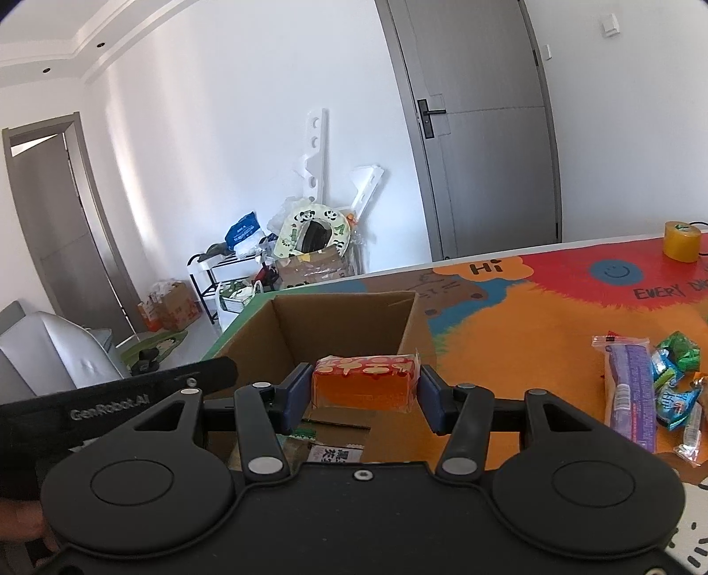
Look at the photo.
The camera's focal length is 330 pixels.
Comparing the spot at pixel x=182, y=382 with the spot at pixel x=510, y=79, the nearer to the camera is the spot at pixel x=182, y=382.
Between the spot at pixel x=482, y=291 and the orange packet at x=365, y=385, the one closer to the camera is the orange packet at x=365, y=385.
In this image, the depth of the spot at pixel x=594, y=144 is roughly 1.12 m.
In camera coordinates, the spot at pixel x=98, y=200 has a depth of 1.93 m.
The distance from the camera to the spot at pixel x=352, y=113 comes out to 1.66 m.
